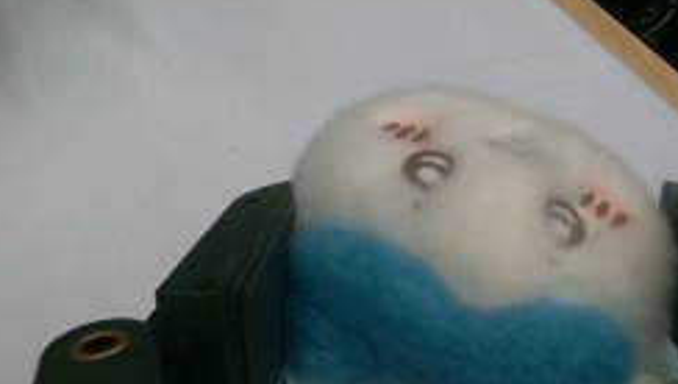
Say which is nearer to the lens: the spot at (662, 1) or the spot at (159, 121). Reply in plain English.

The spot at (159, 121) is closer to the camera.

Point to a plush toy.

(479, 262)

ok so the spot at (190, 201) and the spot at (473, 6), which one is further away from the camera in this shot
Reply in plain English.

The spot at (473, 6) is further.

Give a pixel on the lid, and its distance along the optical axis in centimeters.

I can't tell, because I don't see any lid.

